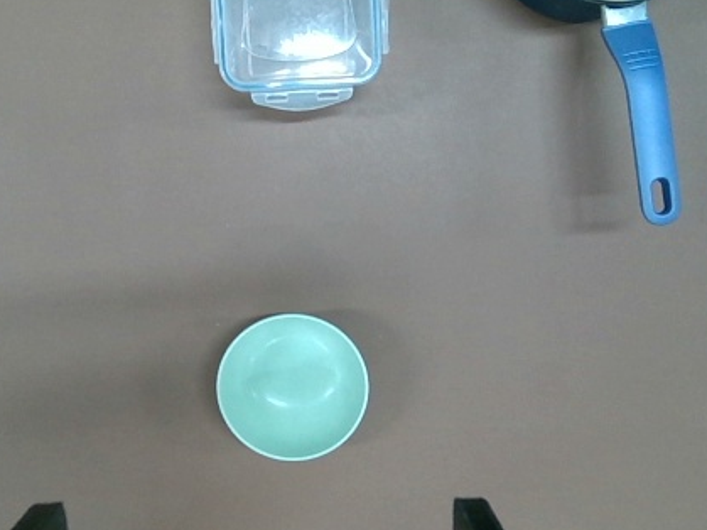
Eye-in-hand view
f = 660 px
Operator: Which sits further from the lens, the spot at pixel (424, 282) or the spot at pixel (326, 37)? Tell me briefly.
Robot: I'd go with the spot at pixel (424, 282).
Operator: I want to know how far the spot at pixel (415, 115) is from the camera. (in millimetres) Roughly is fine. Tell me briefly.
Robot: About 601 mm.
Operator: What's the distance from my viewpoint to the spot at pixel (669, 351)? (in millimetres) Roughly is fine. Tell me briefly.
Robot: Somewhere near 641 mm.
Operator: what depth is the spot at pixel (667, 259) at
(in millimetres) Roughly is fine. Tell me briefly.
Robot: Maybe 629 mm.
Operator: Depth estimate for the spot at pixel (21, 270), please. (in millimetres) Roughly is fine. Tell me briefly.
Robot: The camera is 594 mm from the spot at pixel (21, 270).
